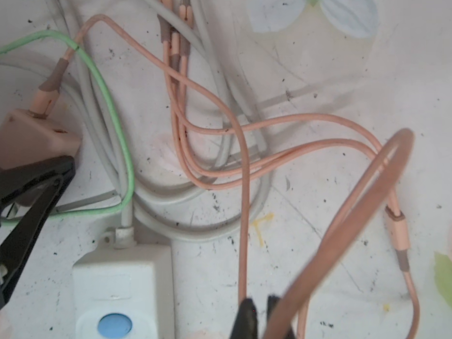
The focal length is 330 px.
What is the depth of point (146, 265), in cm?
18.8
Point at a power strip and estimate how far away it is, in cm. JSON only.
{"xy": [123, 279], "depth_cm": 18.7}
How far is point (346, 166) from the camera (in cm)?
21.1
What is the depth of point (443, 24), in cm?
21.1
